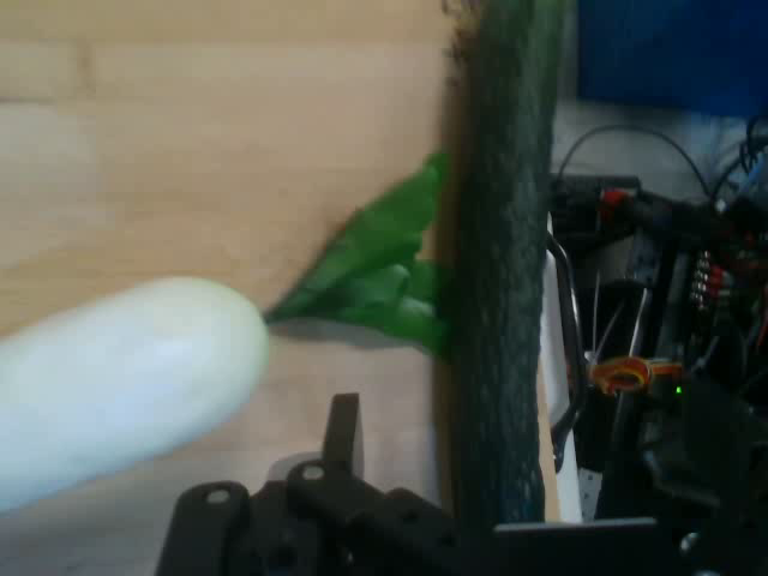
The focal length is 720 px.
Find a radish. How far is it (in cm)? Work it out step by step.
Pixel: (119, 391)
Endpoints: (89, 303), (147, 458)
Size in pixels = √((147 - 89)² + (458 - 303)²) = 165 px
Real size ≈ 5.3 cm
Distance = focal length × real size / size in pixels = 720 × 5.3 / 165 = 23.1 cm
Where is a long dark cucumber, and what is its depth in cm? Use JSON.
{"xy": [504, 275], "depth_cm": 26.3}
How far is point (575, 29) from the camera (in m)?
0.85
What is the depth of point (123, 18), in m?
0.29
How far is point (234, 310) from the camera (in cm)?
25.2
